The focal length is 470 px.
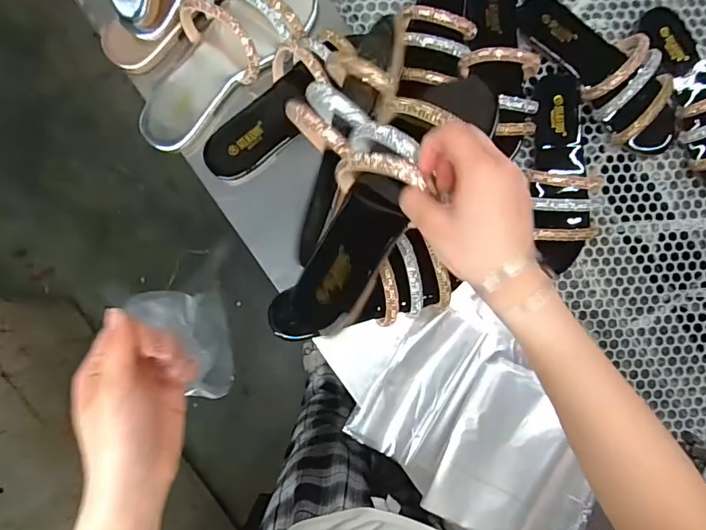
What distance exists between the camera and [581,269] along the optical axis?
577 millimetres

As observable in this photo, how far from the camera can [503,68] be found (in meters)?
0.59

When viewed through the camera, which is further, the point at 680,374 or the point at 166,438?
the point at 680,374

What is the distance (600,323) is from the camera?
1.868ft

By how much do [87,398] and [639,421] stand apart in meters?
0.35

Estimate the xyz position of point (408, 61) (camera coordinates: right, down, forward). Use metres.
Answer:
(0.070, -0.243, 0.581)

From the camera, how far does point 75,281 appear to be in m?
1.31

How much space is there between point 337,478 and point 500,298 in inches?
16.57

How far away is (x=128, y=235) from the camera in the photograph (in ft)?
4.46

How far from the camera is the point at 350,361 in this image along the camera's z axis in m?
0.55

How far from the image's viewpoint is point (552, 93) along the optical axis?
58.1 centimetres

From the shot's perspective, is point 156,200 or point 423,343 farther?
point 156,200

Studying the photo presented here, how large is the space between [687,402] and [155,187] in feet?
4.34

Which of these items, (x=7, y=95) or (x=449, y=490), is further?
(x=7, y=95)

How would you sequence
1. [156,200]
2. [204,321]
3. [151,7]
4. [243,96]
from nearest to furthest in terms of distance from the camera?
1. [204,321]
2. [151,7]
3. [243,96]
4. [156,200]

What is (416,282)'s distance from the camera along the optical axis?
501 millimetres

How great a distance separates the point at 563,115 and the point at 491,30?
136 millimetres

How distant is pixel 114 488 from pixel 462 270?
25.4 cm

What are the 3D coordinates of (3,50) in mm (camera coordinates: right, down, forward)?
(-927, -572, 1421)

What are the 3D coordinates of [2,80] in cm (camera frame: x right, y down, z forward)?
(-93.7, -49.2, 142.5)

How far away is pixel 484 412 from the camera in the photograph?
537mm

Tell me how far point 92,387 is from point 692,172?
2.241ft

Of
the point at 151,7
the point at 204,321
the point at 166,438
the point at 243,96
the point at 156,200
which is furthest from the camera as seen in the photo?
the point at 156,200
